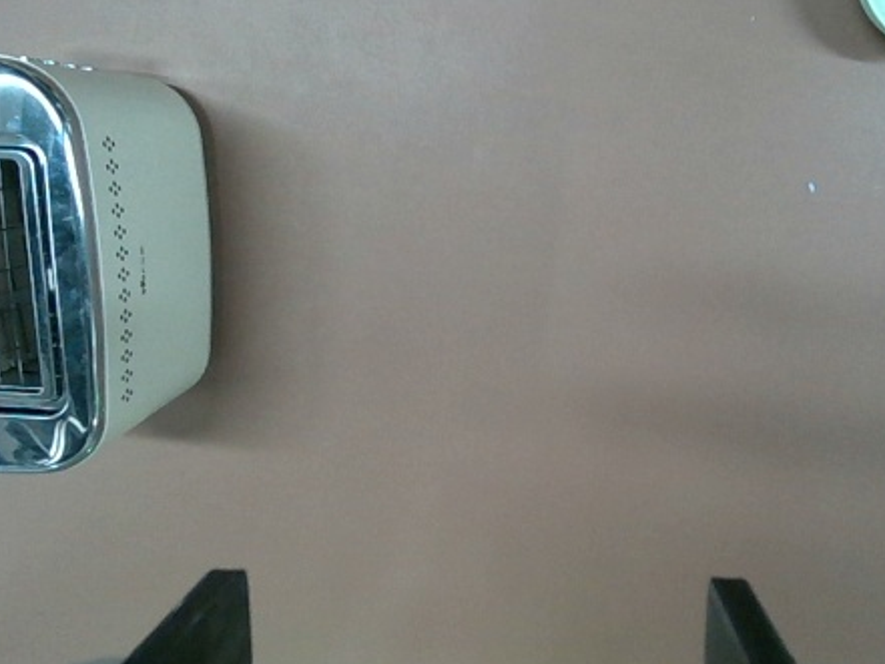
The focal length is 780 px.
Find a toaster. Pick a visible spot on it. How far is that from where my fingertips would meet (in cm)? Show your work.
Where the fingertips would meet: at (479, 619), depth ≈ 16.4 cm
Toaster: at (61, 171), depth ≈ 43.8 cm
Forward = object depth - fingertip depth = 43.8 - 16.4 = 27.4 cm
Right of the fingertips ≈ -25.5 cm
Down from the fingertips ≈ -15.0 cm
Straight-line distance = √(forward² + right² + down²) = √(27.4² + (-25.5)² + (-15.0)²) = 40.3 cm
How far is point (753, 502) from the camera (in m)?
0.66
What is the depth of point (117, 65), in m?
0.59
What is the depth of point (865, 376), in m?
0.63
